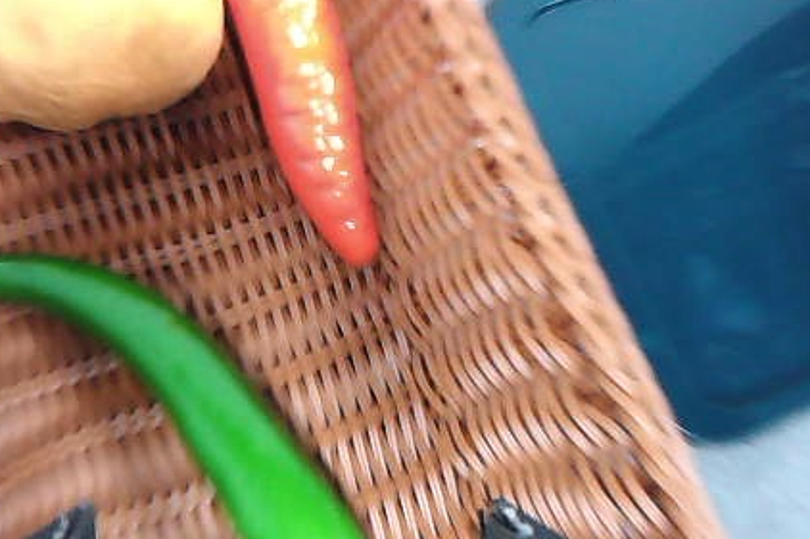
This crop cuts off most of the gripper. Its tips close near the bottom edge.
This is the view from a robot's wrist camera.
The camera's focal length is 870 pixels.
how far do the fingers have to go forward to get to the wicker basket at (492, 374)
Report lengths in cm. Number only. 11
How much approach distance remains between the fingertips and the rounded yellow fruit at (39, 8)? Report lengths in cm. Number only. 12
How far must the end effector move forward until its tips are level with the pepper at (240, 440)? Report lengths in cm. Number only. 8
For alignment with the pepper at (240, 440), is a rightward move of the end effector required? nope
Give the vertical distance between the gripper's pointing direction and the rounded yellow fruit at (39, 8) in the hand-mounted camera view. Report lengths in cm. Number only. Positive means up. 8
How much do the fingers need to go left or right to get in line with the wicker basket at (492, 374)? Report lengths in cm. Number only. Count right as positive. 5
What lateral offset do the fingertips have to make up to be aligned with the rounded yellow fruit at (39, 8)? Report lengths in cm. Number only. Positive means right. -6
